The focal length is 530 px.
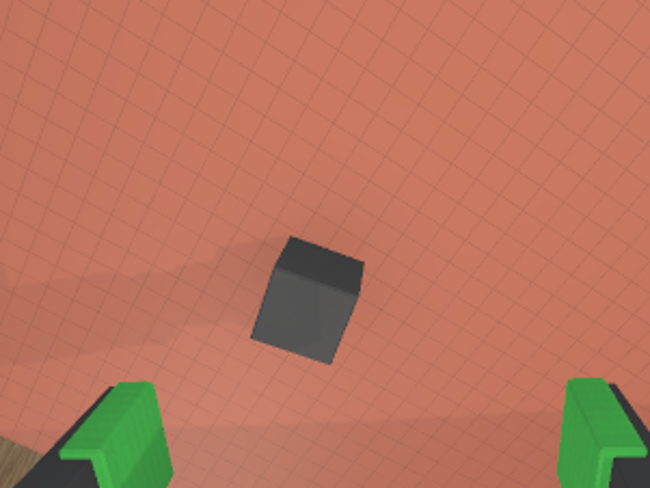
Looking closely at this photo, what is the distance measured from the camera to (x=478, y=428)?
0.730ft

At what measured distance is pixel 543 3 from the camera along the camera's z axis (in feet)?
0.522

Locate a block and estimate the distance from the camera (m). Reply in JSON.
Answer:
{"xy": [309, 301], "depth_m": 0.177}

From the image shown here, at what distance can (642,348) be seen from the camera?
19.7 centimetres

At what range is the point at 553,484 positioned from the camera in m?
0.228
